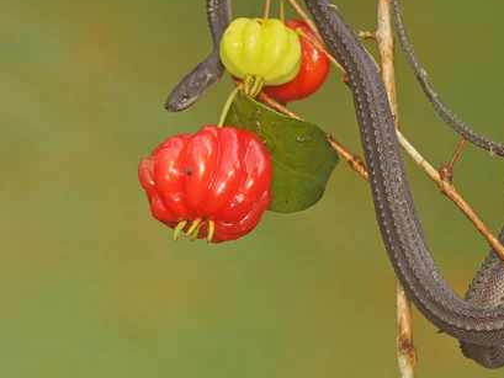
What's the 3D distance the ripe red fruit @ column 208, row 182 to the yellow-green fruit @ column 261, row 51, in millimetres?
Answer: 33 millimetres
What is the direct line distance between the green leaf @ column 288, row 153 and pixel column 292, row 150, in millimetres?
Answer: 1 millimetre
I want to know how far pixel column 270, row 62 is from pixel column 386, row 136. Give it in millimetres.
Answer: 29 millimetres
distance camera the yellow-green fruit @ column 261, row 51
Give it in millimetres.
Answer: 292 millimetres
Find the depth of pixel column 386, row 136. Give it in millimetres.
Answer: 297 millimetres
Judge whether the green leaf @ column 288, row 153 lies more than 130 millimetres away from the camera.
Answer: yes
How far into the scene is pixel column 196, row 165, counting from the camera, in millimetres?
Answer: 275 millimetres
